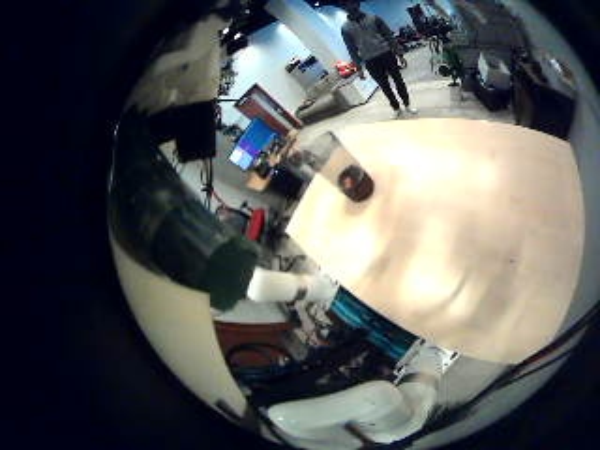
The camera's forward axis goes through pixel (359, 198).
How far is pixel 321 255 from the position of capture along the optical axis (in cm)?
51.8

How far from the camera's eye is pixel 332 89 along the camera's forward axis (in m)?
2.41

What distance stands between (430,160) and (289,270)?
1908 mm

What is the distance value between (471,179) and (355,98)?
2903 mm

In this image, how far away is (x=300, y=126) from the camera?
12.619 feet

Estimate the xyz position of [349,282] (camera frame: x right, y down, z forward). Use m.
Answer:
(-0.035, 0.272, 0.413)

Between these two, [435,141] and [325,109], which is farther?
[325,109]

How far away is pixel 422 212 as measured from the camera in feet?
1.30

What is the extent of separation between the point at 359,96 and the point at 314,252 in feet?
9.53

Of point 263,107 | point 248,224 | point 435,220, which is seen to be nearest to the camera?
point 435,220

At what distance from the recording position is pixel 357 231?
48.7 centimetres

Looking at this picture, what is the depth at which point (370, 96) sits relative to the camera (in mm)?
2583

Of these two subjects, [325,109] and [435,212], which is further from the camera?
[325,109]

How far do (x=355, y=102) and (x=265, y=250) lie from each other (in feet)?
9.70

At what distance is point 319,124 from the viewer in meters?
3.21

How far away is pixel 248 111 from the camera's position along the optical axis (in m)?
2.60

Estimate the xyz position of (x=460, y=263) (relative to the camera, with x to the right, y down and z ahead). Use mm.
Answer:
(250, 164, 285)

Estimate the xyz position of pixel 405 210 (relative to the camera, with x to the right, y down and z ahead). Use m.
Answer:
(0.143, 0.040, 0.428)

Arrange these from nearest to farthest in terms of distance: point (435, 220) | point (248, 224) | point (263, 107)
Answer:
1. point (435, 220)
2. point (248, 224)
3. point (263, 107)

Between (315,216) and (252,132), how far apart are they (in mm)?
1598

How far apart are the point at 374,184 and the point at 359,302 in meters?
0.43

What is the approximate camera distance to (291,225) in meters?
0.70

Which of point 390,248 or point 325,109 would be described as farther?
point 325,109
